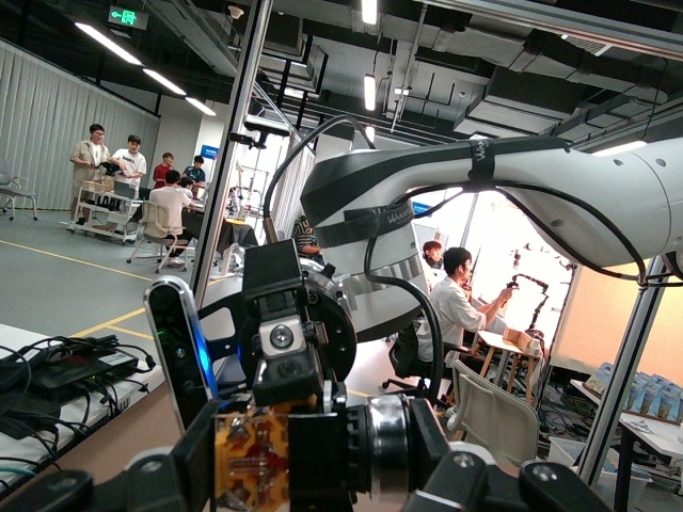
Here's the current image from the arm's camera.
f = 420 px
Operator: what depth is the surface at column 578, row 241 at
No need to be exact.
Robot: 407 millimetres
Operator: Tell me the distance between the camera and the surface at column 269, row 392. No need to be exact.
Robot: 144 millimetres
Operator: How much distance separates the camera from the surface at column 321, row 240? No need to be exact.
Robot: 406 millimetres
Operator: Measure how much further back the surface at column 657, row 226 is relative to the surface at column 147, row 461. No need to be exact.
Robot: 275 millimetres
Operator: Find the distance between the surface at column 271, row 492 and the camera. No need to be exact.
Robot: 130 millimetres
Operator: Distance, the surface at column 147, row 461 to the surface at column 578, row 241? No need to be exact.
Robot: 417 millimetres
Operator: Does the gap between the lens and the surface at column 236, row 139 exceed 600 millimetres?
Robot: yep
